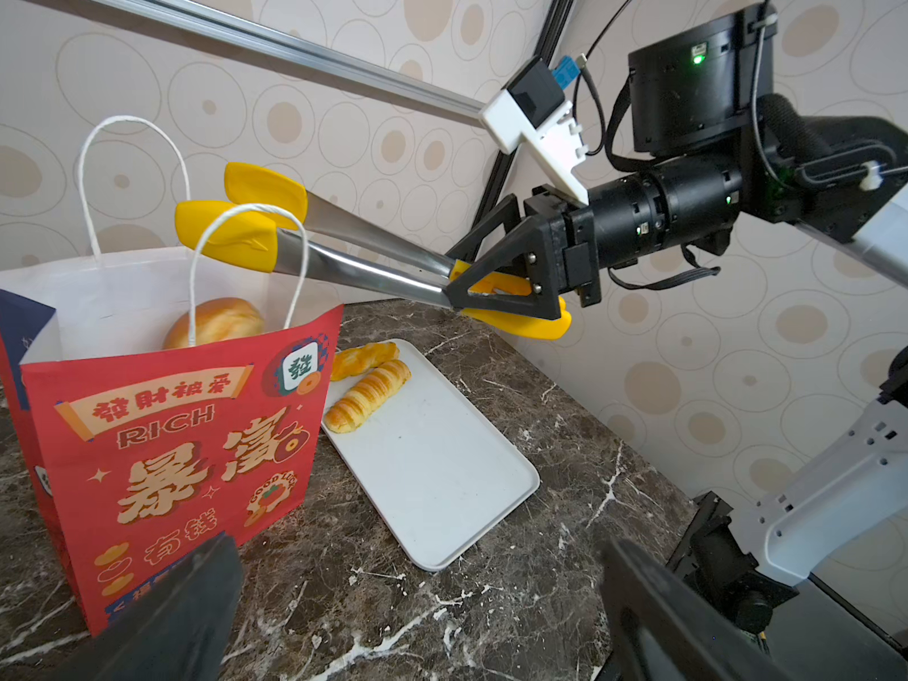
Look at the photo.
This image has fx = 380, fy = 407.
Q1. How far does the TCP still need to travel forward to reach the level of the round brown bun?
A1. 240 mm

Q2. Side of the round brown bun with respect to the end effector: left or right?
A2. left

